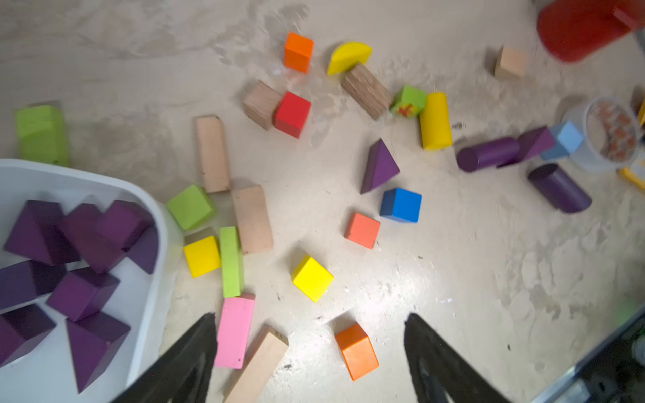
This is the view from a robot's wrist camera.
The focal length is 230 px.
the storage bin @ (158,217) sideways correction:
left 12 cm
the purple wedge @ (378,167) side relative to gripper (left/right):
right
the storage bin @ (158,217) forward offset from the jaw tips along the gripper's pointing direction:
8 cm
gripper advance to level with the purple wedge @ (378,167):
16 cm
